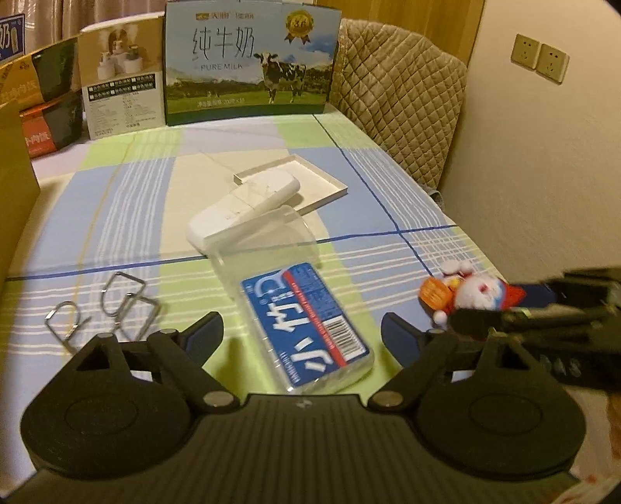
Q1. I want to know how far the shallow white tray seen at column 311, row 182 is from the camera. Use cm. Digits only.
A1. 31.3

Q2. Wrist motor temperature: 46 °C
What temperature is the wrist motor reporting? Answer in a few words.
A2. 46 °C

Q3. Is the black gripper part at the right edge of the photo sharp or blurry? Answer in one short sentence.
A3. It is blurry and out of focus.

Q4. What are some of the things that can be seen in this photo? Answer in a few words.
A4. Milk carton, boxes, quilted chair, tablecloth, bent metal wire, clear container, wall sockets, gripper

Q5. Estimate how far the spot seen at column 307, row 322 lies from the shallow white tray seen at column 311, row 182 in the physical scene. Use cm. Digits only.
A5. 19.2

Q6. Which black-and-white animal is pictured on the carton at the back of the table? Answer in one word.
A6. Cow

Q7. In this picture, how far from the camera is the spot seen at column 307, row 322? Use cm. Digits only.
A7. 15.7

